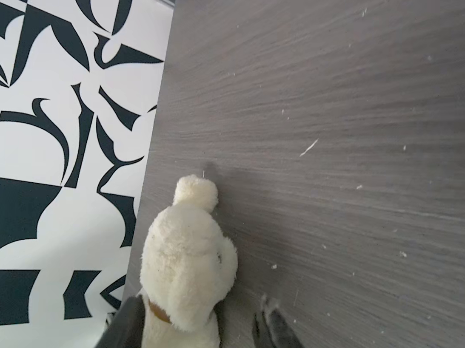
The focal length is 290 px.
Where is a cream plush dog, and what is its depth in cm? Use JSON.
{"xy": [189, 256], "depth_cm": 27.2}
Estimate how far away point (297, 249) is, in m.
0.272
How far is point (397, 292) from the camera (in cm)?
19.7
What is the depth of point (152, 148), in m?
0.644
